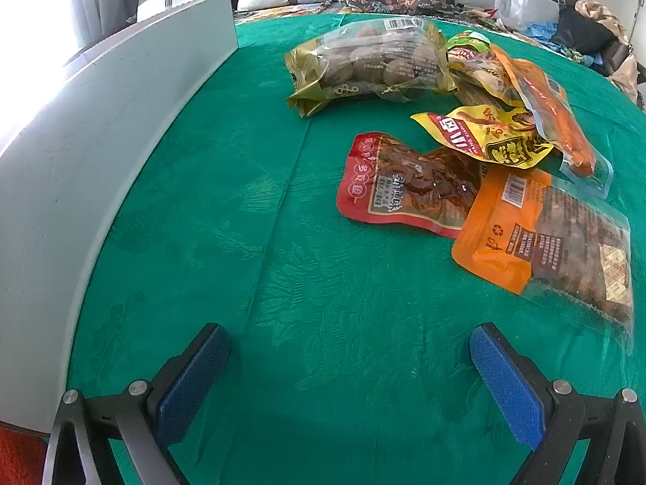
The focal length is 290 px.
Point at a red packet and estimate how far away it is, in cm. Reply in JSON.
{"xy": [403, 189], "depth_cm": 14.4}
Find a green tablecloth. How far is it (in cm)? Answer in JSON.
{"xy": [297, 295], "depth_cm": 12.4}
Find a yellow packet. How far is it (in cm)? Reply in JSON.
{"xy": [488, 136], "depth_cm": 16.0}
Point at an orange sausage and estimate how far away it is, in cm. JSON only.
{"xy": [562, 124], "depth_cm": 16.0}
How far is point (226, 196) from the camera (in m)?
0.159
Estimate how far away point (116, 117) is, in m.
0.142
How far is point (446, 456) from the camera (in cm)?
8.4
